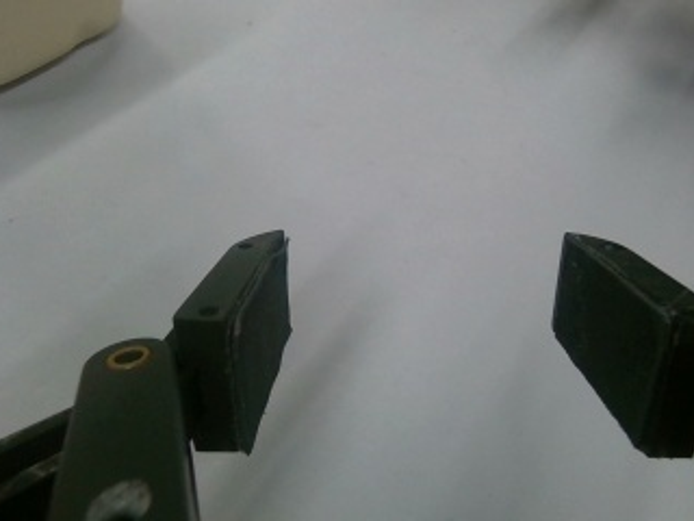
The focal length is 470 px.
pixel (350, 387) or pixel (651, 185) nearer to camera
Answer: Pixel (350, 387)
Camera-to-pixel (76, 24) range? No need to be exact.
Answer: 7 inches
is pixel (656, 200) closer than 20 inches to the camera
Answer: Yes
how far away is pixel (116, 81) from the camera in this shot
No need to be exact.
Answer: 8 inches
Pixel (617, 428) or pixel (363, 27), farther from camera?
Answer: Pixel (363, 27)
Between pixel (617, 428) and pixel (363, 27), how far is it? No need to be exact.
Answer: 8 inches
